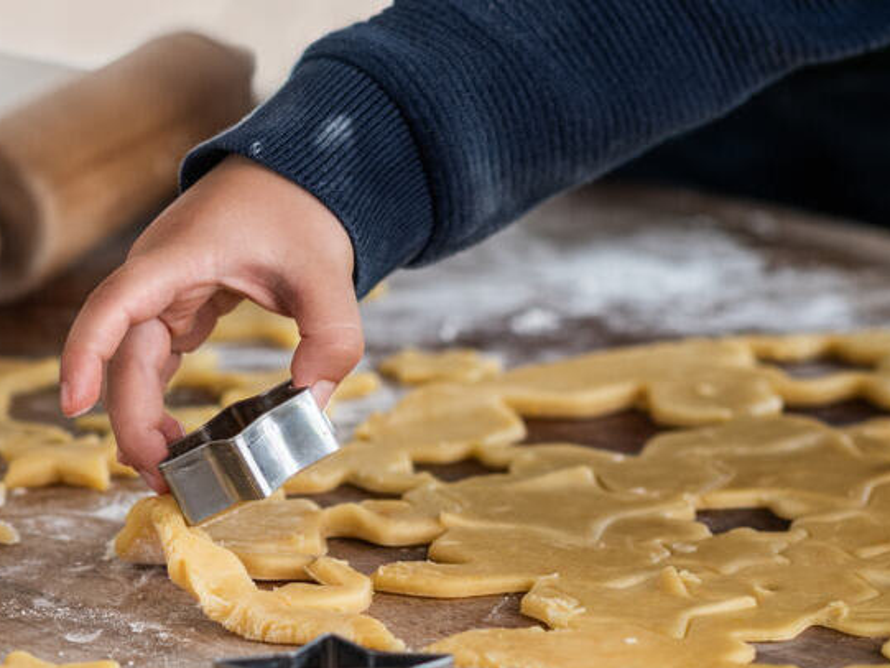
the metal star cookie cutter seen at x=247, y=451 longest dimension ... 6 cm.
